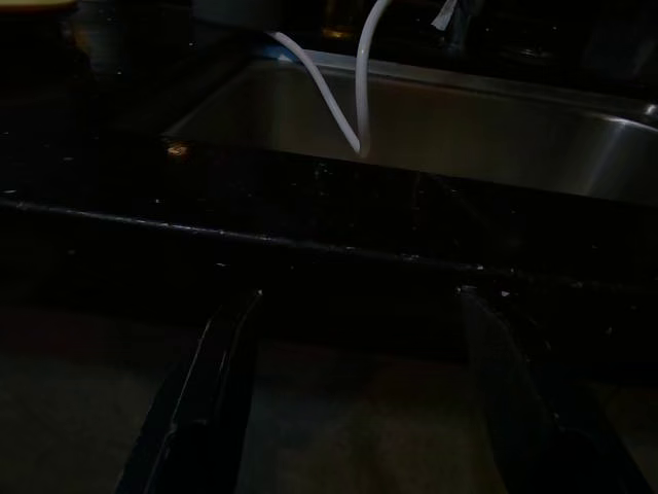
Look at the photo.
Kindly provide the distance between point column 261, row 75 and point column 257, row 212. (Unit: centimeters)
Straight line: 40.0 cm.
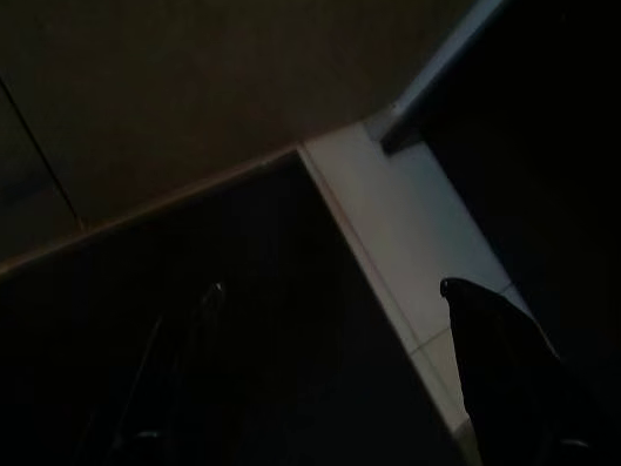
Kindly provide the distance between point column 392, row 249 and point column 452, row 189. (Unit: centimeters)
Straight line: 17.7 cm.
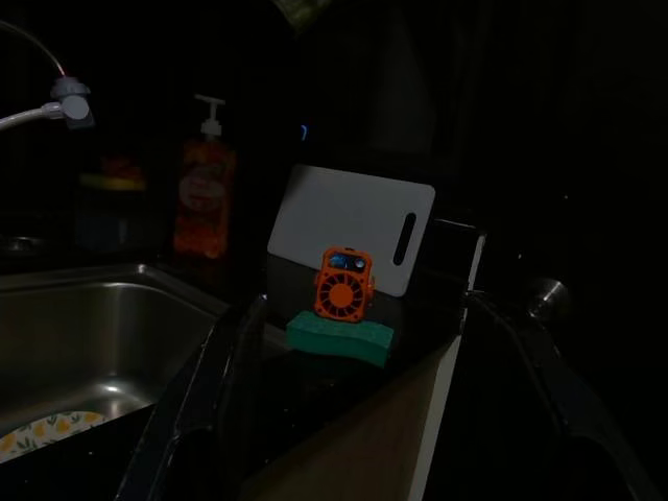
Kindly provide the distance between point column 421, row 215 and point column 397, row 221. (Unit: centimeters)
Straight line: 4.4 cm.
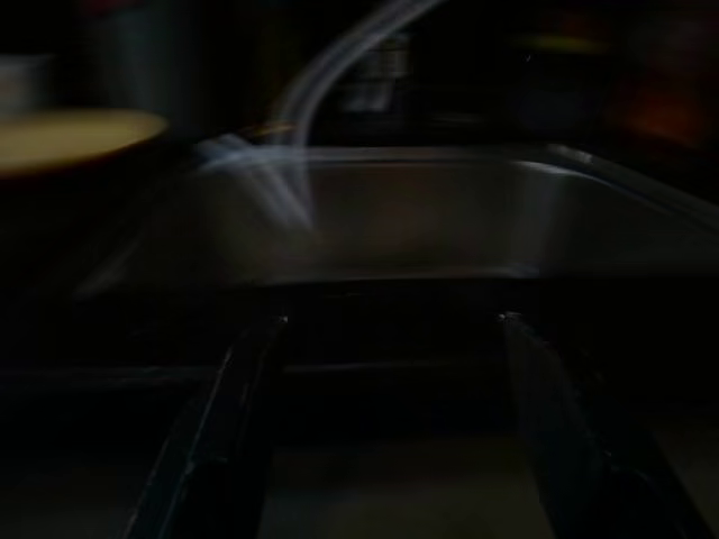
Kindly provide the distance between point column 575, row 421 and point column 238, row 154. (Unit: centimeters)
Straight line: 57.9 cm.
